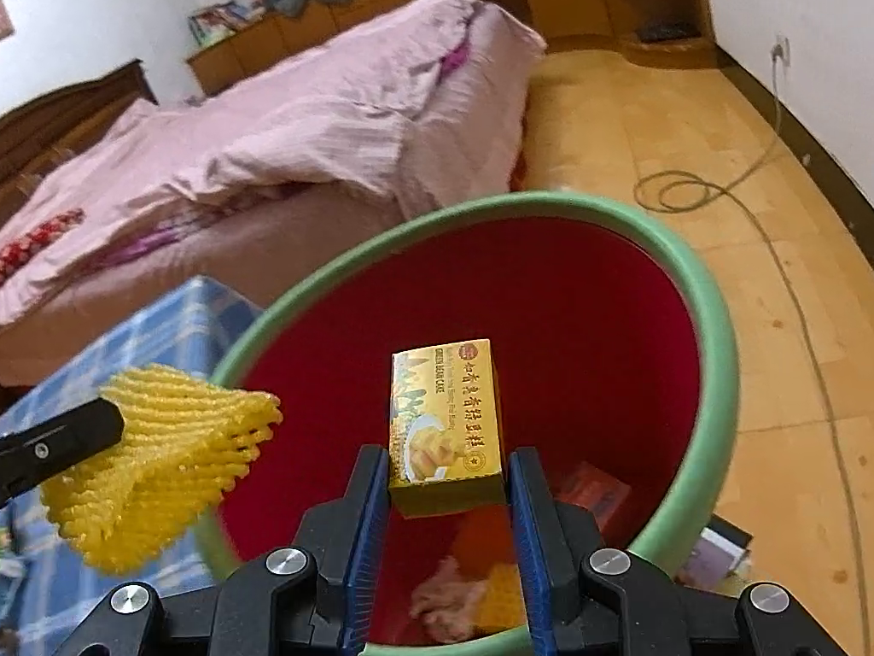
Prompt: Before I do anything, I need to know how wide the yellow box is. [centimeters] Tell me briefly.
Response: It's about 2.6 cm across.

